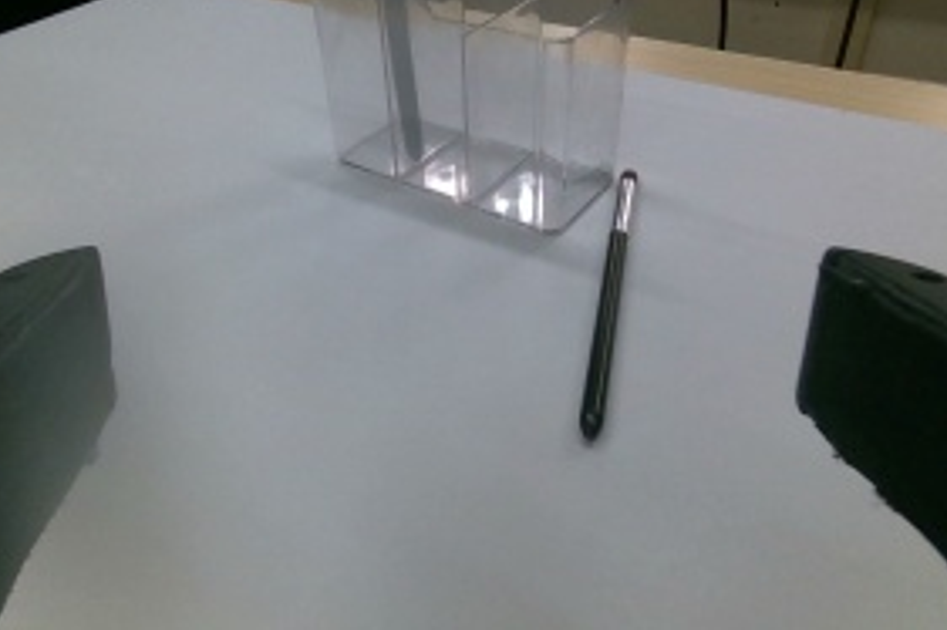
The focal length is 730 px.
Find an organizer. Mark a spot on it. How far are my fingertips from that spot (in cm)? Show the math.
Where the fingertips would meet: at (447, 280), depth ≈ 11.2 cm
Organizer: at (463, 45), depth ≈ 27.8 cm
Forward = object depth - fingertip depth = 27.8 - 11.2 = 16.6 cm
Right of the fingertips ≈ 2.0 cm
Down from the fingertips ≈ -7.7 cm
Total distance = √(forward² + right² + down²) = √(16.6² + 2.0² + (-7.7)²) = 18.4 cm
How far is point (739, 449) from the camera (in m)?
0.211
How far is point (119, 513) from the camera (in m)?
0.214
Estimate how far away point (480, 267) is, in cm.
29.1
